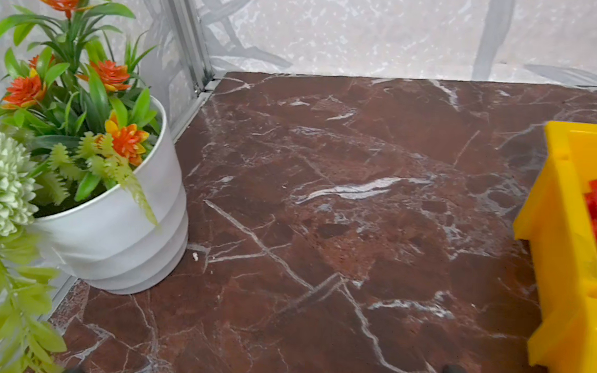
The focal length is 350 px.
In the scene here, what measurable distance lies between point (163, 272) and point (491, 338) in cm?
24.1

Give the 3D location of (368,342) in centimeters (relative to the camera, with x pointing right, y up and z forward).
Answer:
(4.6, -9.9, 24.7)

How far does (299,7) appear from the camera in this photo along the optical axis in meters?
0.465

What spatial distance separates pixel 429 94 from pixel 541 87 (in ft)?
0.372

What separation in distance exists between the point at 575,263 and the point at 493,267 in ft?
0.282

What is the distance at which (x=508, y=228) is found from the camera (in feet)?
0.988

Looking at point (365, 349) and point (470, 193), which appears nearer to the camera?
point (365, 349)

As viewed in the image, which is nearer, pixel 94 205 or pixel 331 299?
pixel 94 205

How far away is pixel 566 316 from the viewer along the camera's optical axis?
196 mm

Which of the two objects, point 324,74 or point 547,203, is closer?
point 547,203

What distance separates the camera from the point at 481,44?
0.441 metres

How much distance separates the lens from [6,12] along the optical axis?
28.7 centimetres

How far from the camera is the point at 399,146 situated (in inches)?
14.77

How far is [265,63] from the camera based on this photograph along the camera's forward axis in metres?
0.530

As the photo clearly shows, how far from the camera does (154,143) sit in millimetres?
236

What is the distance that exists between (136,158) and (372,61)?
365mm

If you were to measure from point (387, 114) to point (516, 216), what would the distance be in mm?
162

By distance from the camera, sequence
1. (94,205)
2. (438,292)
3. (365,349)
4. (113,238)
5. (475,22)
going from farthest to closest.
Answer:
(475,22), (438,292), (365,349), (113,238), (94,205)

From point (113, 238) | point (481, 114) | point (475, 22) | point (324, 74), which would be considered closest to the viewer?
point (113, 238)

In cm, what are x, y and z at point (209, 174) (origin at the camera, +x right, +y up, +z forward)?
(-9.7, 1.2, 37.3)

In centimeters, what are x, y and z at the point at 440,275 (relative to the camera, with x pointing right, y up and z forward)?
(10.4, -6.2, 27.8)

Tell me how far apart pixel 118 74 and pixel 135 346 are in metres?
0.185

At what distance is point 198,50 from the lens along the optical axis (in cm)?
52.2
